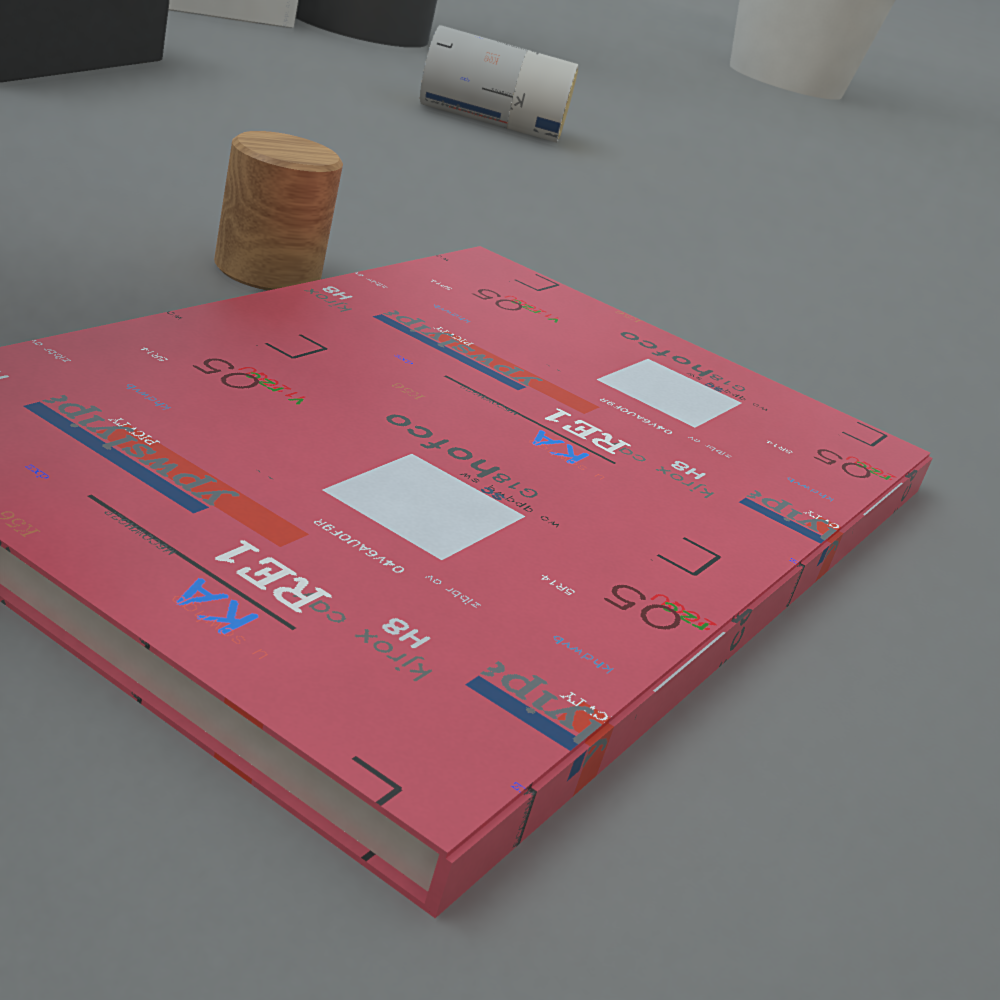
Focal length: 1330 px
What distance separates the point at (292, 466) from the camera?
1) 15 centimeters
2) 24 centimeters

2)

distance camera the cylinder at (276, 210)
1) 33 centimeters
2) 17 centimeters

1)

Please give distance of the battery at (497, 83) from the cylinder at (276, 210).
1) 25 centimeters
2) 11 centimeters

1)

